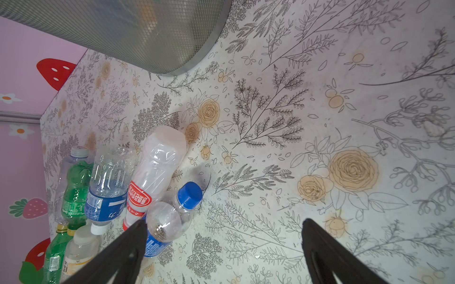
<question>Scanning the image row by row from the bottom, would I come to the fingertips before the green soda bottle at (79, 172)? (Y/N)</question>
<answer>Y</answer>
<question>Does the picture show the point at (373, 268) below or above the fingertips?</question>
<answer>below</answer>
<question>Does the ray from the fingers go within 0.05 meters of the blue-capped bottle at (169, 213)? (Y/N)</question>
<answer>N</answer>
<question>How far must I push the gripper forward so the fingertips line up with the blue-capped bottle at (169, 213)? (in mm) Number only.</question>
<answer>88</answer>
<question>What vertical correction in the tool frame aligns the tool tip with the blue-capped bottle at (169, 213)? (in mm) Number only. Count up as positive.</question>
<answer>-94</answer>
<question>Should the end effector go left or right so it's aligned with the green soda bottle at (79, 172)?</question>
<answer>left</answer>
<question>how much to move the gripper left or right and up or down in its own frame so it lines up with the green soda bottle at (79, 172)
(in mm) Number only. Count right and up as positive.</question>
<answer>-306, -125</answer>
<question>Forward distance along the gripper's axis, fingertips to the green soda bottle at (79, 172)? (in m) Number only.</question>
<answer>0.214</answer>
